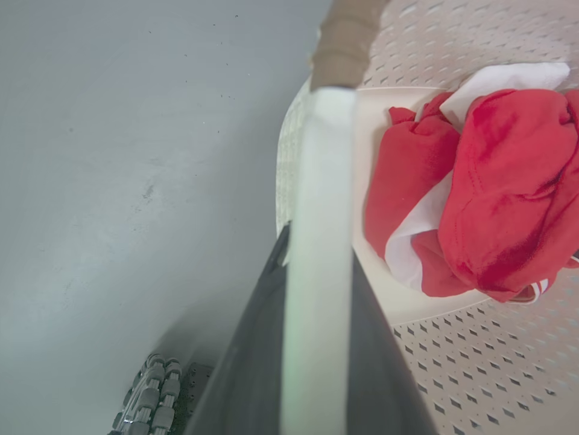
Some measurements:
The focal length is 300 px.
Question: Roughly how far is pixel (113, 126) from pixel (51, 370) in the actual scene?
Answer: About 35.2 centimetres.

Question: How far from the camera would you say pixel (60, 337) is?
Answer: About 43.2 centimetres.

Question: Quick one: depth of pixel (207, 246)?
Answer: About 44.7 centimetres.

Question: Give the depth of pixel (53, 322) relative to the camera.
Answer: About 42.7 centimetres.

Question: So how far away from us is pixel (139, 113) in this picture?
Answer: About 39.8 centimetres.

